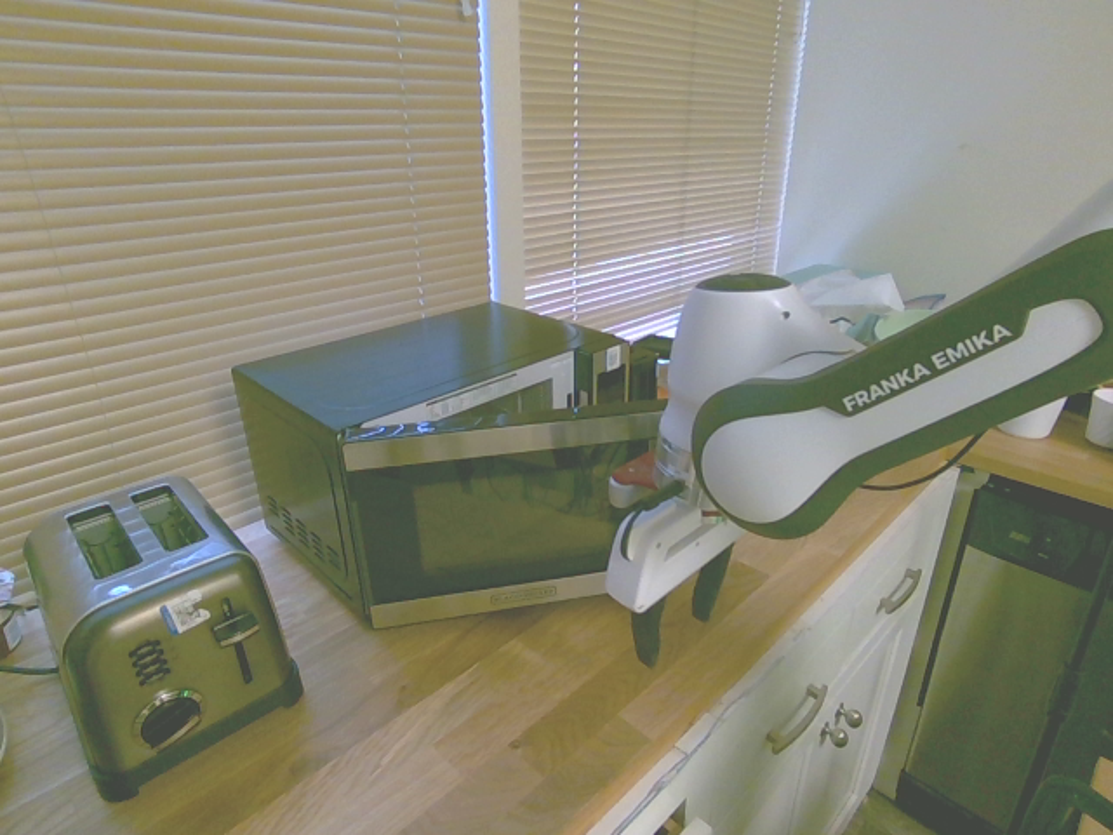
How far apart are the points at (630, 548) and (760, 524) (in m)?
0.138
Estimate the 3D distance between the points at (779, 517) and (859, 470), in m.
0.053
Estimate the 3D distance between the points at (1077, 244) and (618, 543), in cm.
34.1
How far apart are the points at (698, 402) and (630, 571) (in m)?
0.139
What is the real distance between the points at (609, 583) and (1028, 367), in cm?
32.9
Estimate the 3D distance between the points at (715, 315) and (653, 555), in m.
0.184
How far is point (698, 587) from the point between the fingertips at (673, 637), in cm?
5.4
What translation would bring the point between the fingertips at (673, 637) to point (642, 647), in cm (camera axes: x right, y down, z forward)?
-3.5, -0.4, -4.1
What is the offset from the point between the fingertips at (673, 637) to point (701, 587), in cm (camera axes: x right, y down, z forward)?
2.9, -4.5, 1.1
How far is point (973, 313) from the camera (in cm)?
32.5
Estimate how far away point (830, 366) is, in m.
0.441
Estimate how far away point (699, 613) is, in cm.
68.0
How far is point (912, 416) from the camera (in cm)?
34.8
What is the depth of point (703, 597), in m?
0.671
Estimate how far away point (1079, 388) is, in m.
0.311
